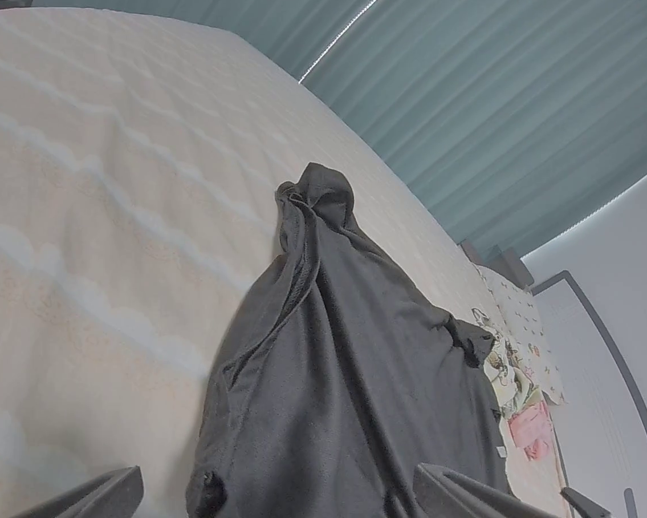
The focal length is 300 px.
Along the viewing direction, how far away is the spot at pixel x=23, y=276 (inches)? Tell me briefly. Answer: About 3.7 in.
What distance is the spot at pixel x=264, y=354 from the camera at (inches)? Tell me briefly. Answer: Maybe 6.8 in.
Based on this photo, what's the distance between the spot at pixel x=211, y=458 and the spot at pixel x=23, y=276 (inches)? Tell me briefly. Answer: About 4.9 in, straight-line.
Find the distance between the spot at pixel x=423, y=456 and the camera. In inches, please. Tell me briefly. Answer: Depth: 8.8 in.
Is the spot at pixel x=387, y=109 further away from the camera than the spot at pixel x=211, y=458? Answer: Yes.
